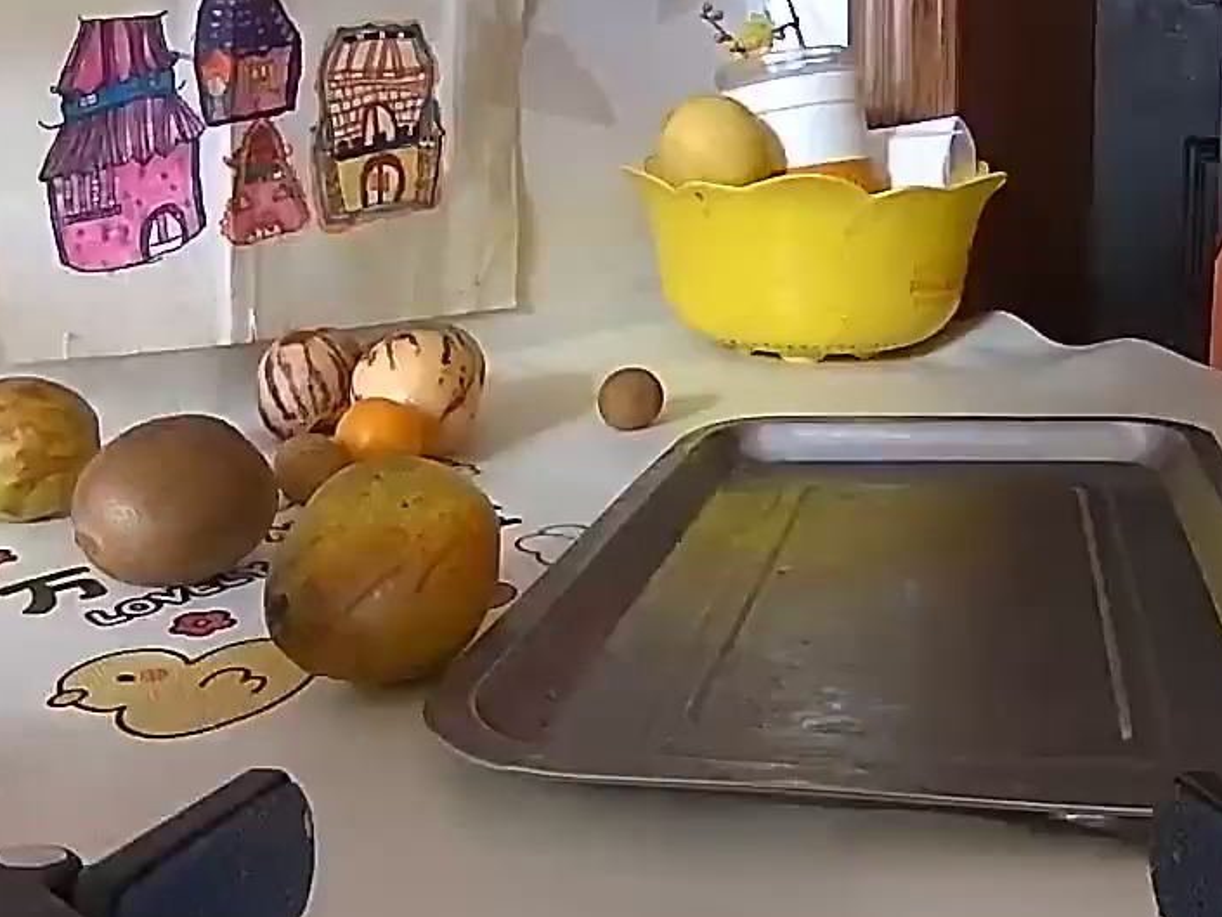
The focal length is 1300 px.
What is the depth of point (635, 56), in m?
0.747
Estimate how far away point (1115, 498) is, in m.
0.451
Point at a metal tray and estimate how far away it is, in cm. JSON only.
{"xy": [1047, 617], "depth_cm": 35.1}
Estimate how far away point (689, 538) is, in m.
0.425
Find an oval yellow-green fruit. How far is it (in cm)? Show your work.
Pixel: (383, 571)
Edge pixels: (360, 683), (409, 458)
Apparent size = √((409 - 360)² + (683 - 458)²) = 230 px
Real size ≈ 5.6 cm
Depth = focal length · real size / apparent size = 1300 · 5.6 / 230 = 31.7 cm
